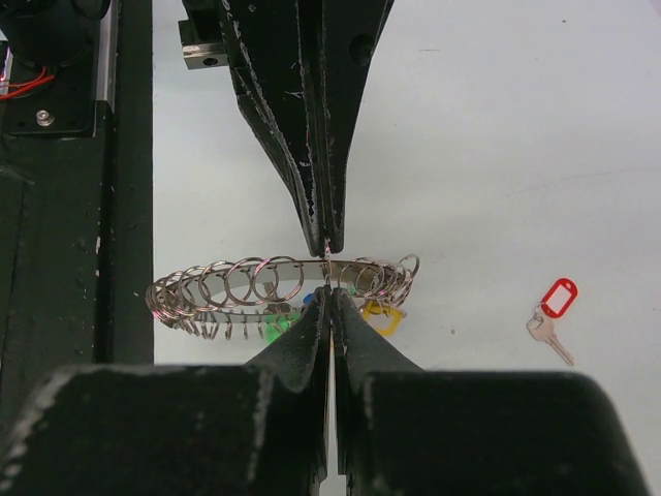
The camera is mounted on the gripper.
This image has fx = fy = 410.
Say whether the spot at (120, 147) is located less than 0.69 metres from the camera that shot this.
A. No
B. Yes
B

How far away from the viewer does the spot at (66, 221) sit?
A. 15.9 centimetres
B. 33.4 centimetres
B

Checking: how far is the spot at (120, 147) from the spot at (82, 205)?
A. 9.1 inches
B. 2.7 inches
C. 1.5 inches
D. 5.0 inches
B

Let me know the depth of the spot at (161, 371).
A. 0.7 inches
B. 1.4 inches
B

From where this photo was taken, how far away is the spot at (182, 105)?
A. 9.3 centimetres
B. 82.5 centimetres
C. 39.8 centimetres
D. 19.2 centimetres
C

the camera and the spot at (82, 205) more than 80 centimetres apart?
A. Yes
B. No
B

